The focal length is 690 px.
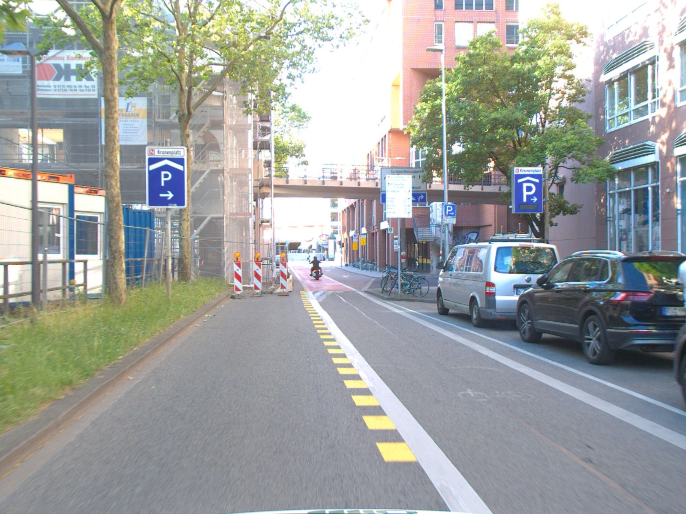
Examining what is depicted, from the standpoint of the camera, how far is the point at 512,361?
34.4 feet

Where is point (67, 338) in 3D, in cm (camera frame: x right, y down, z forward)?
(-349, 98, 870)

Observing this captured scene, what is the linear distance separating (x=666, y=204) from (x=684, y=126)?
2.61 meters

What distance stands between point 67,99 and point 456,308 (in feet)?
70.5

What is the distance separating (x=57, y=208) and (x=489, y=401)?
11343 mm

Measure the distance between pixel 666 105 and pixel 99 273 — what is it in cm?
1927

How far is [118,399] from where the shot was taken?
7333mm

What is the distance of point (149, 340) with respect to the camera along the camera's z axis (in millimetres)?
11349

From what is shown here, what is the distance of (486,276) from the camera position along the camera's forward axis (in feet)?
50.5

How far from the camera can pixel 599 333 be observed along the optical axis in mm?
10440

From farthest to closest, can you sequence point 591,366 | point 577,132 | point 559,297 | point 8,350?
1. point 577,132
2. point 559,297
3. point 591,366
4. point 8,350

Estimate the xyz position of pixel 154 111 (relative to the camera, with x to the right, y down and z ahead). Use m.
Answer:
(-9.16, -6.74, 33.30)

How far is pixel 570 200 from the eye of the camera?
3195 centimetres

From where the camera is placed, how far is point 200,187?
3623 centimetres

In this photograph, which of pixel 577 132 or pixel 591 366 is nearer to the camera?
pixel 591 366

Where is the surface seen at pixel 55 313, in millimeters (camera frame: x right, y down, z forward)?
(-5056, 954, 12077)

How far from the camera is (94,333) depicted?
375 inches

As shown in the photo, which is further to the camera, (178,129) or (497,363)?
(178,129)

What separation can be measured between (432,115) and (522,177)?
7.44m

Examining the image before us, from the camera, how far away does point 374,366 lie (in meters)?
9.88

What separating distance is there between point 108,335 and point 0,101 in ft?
88.9

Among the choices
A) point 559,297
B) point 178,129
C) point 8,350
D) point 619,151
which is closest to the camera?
point 8,350
